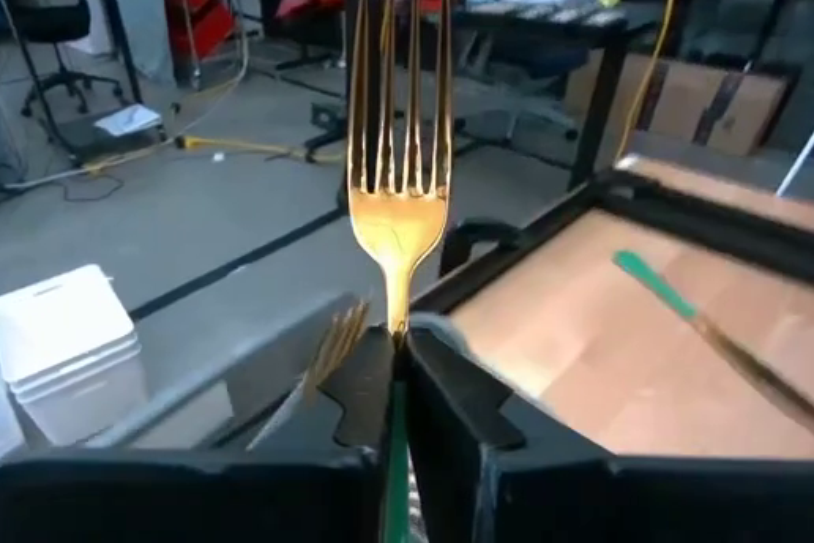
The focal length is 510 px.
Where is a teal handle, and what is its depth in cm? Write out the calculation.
Pixel: (628, 259)
Edges: (618, 252), (694, 314)
Size in pixels = √((694 − 618)² + (314 − 252)²) = 98 px
Actual size ≈ 9.1 cm
Depth = focal length × actual size / size in pixels = 510 × 9.1 / 98 = 47.4 cm
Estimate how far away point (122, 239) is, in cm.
221.3
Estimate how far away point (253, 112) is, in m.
3.452
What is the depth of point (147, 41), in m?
3.609
